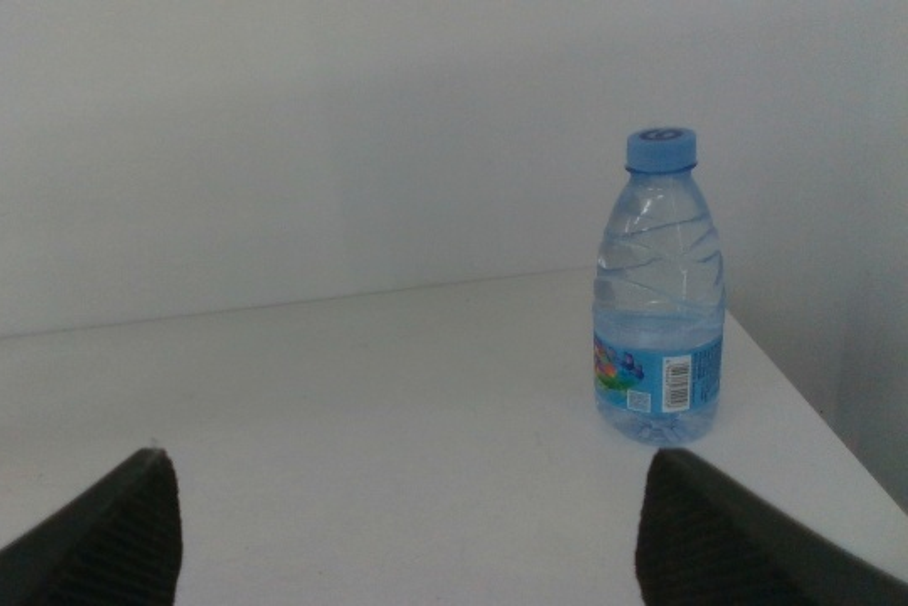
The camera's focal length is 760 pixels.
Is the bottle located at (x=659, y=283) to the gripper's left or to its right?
Hmm, right.
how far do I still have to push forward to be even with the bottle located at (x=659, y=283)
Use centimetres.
I'd say 26 cm.
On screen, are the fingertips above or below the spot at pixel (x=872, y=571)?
In the picture, the fingertips are above the spot at pixel (x=872, y=571).
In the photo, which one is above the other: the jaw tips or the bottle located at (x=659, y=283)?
The bottle located at (x=659, y=283) appears above the jaw tips in the photo.
